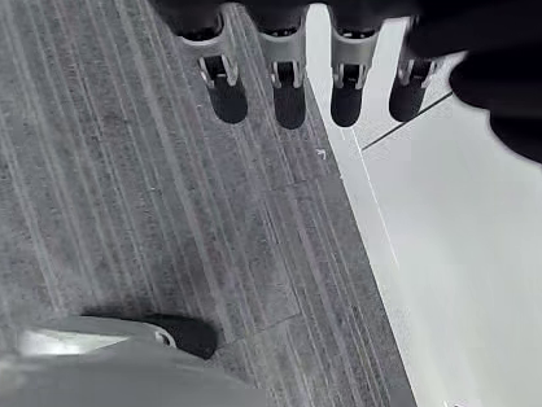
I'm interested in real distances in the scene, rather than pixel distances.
measured distance point <345, 319> to point <342, 324>: 9 millimetres.
camera range to point <345, 319>: 674 millimetres.
depth at point <406, 169>: 490 millimetres.
point <512, 305> distance to camera: 373 millimetres.
point <346, 235> camera range: 690 millimetres.
